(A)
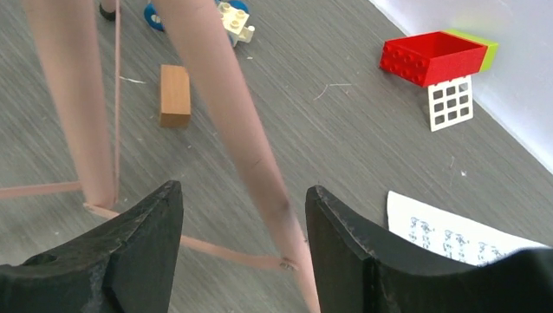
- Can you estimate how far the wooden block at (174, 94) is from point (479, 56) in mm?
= 341
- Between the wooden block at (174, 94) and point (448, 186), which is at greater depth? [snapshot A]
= point (448, 186)
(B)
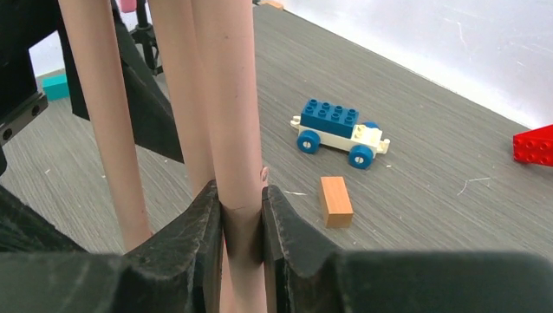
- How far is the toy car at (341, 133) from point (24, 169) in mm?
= 377
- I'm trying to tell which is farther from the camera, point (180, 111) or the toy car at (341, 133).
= toy car at (341, 133)
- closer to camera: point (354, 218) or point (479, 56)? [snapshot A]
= point (354, 218)
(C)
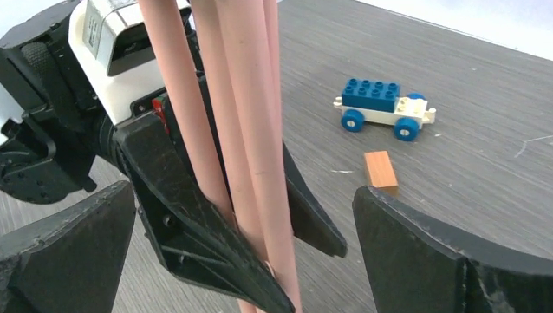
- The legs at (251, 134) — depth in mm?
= 142
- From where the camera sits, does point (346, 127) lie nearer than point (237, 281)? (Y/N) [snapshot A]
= N
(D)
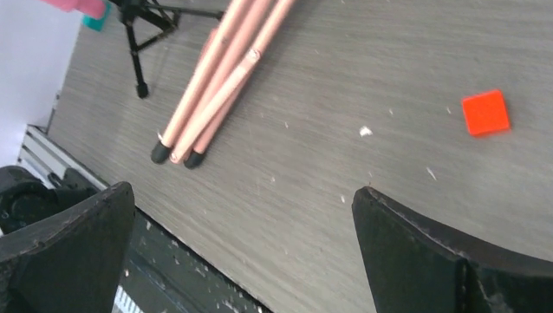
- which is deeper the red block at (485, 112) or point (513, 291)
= red block at (485, 112)
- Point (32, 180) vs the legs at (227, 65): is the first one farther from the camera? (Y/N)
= Y
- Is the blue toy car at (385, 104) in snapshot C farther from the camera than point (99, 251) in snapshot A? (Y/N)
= Y
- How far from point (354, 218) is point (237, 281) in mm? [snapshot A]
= 205
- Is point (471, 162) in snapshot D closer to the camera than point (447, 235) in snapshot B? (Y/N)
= Y
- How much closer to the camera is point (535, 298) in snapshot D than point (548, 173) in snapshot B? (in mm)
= 406
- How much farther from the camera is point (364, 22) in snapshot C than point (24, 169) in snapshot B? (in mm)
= 249
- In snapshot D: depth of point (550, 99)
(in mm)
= 266
